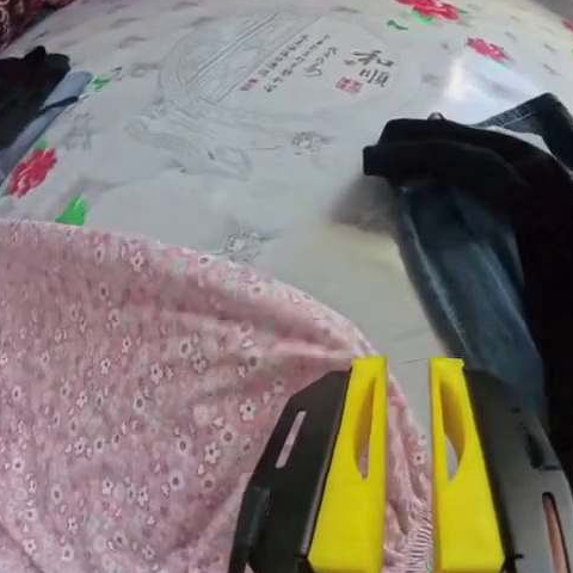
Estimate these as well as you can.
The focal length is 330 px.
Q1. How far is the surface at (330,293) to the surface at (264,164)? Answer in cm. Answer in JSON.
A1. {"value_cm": 14.6}

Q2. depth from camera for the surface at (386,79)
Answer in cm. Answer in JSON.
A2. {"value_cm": 37.7}

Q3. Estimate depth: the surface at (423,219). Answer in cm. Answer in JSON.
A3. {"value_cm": 26.7}

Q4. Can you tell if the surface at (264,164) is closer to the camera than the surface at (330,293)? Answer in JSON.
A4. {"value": false}

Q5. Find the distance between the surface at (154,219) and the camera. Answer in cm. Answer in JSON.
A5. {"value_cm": 30.6}

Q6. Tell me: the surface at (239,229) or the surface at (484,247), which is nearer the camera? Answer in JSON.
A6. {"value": "surface at (484,247)"}

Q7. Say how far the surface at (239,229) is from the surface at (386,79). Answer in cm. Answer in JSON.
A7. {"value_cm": 27.3}

